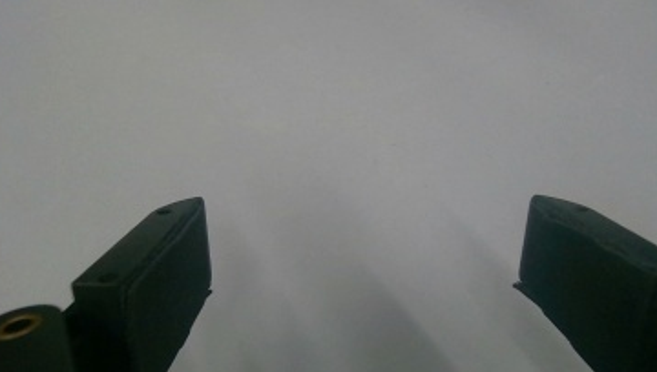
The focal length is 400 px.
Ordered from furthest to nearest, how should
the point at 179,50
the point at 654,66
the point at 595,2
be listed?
the point at 595,2
the point at 654,66
the point at 179,50

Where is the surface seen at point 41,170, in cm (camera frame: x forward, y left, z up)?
(14.5, 10.6, 0.6)

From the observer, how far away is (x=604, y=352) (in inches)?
2.77

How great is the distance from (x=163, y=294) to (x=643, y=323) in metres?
0.08

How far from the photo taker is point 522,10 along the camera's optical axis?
0.825 ft

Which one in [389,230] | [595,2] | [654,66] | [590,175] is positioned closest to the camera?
[389,230]

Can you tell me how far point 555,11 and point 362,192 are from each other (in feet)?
0.67

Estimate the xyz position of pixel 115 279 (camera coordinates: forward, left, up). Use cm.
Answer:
(6.1, 3.3, -1.4)

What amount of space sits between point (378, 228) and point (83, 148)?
117 millimetres

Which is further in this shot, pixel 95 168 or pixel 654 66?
pixel 654 66

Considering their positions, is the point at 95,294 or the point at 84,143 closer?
the point at 95,294

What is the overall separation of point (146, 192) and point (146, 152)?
0.77 inches

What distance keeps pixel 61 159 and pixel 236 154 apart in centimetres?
6.5

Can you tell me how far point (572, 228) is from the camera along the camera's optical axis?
0.08 m

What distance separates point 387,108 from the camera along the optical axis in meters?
0.18

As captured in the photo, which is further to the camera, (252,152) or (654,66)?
(654,66)

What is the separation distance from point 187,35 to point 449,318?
0.18 meters

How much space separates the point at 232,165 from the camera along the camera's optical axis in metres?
0.15

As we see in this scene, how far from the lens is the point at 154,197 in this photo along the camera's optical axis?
0.469 feet

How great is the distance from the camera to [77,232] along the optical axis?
0.433 ft

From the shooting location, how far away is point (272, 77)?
0.19 m

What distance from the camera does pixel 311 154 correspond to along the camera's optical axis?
162 mm

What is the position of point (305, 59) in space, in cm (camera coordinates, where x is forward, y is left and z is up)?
(19.9, 1.1, 6.3)
